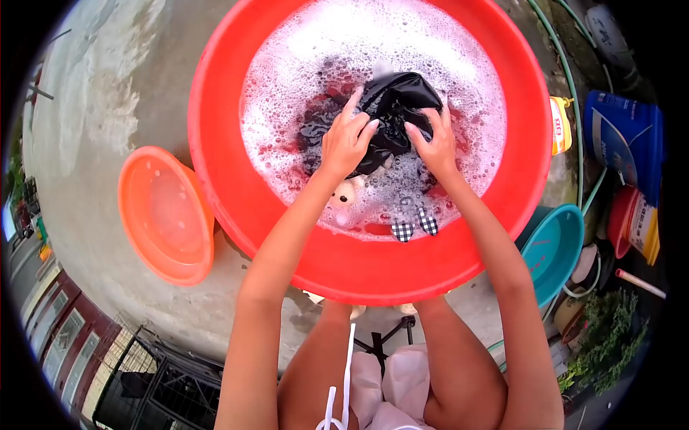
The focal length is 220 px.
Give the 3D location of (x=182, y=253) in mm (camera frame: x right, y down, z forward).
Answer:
(-430, 111, 482)

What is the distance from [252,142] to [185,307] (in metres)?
0.789

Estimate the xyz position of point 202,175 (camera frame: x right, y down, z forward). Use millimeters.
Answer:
(-204, -55, 278)

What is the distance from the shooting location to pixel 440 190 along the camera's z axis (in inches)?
15.12

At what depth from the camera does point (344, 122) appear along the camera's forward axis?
0.324 meters

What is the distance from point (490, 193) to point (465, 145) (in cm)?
10.3

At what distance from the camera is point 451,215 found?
0.407 m

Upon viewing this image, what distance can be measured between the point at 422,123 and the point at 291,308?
59.9 centimetres

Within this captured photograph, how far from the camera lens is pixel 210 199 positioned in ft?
0.951

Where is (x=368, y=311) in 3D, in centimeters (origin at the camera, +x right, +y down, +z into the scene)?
(8.2, 28.2, 58.4)

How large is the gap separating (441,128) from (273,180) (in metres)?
0.316

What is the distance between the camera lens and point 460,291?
0.575 meters

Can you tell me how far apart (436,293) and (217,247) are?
0.579 metres

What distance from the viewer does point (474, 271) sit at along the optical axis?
0.325m

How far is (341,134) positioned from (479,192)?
0.954 ft

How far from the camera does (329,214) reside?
443 mm

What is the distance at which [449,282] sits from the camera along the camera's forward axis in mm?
329

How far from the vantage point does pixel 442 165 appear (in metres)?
0.330
